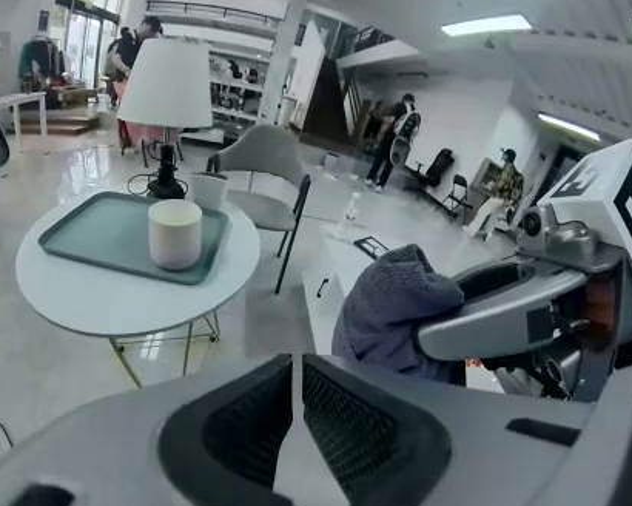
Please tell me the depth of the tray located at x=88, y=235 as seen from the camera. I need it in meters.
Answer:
0.324 m from the camera.
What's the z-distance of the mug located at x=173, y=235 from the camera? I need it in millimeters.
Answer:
Close to 306 mm.
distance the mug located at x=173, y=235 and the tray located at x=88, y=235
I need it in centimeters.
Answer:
The distance is about 21.8 cm.
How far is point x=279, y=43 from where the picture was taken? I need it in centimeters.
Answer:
Approximately 257.9 cm.
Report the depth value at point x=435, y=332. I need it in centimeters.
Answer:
The camera is 12.1 cm from point x=435, y=332.
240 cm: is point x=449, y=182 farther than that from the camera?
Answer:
yes
